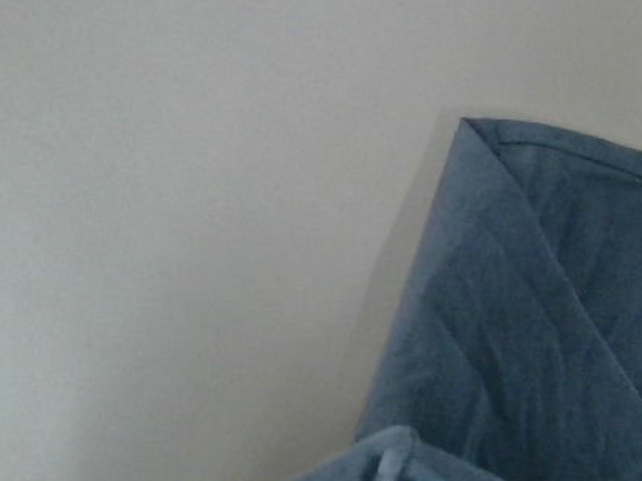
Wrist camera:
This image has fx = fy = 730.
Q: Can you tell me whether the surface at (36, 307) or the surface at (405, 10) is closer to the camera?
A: the surface at (36, 307)
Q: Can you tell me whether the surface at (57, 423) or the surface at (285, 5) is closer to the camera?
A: the surface at (57, 423)
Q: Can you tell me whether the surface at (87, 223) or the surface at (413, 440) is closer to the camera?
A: the surface at (413, 440)
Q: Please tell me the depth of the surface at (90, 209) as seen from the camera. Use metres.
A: approx. 0.305 m
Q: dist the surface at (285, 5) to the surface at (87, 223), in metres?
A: approx. 0.138 m
